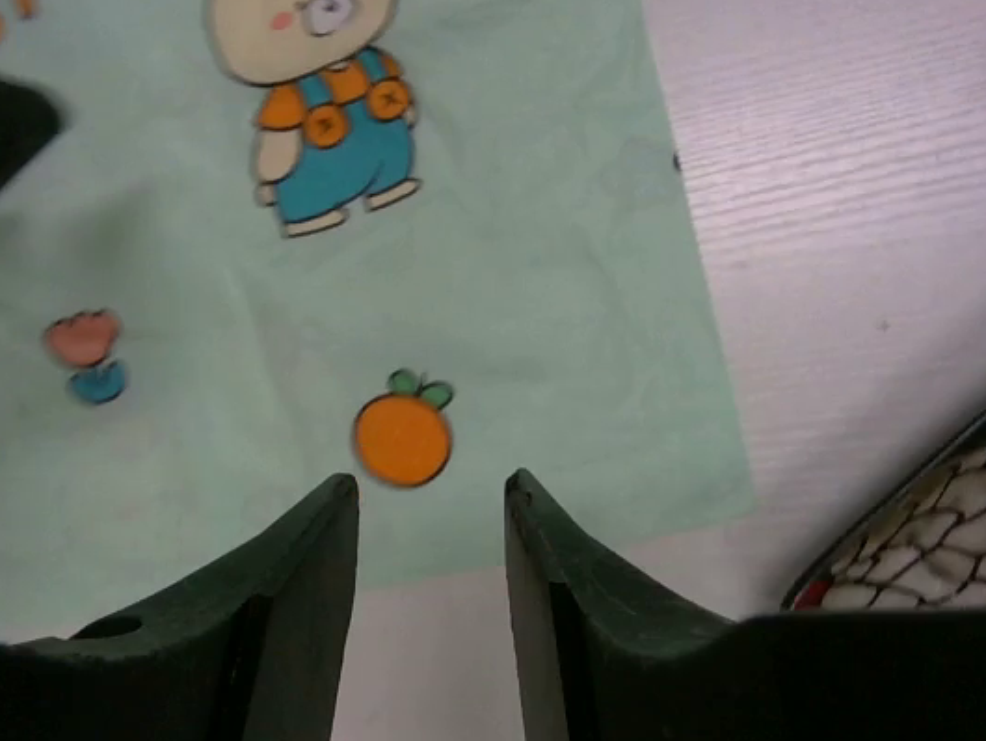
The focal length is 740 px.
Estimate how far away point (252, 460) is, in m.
0.27
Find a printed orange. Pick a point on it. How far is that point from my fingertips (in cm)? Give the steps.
Where the fingertips would meet: at (429, 488), depth: about 14.9 cm
Printed orange: at (400, 436), depth: about 25.5 cm
Forward = object depth - fingertip depth = 25.5 - 14.9 = 10.6 cm
Right of the fingertips: about -1.4 cm
Down from the fingertips: about -0.4 cm
Straight-line distance = sqrt(forward^2 + right^2 + down^2) = sqrt(10.6^2 + (-1.4)^2 + (-0.4)^2) = 10.7 cm
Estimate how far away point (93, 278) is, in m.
0.28
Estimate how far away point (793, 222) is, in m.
0.22
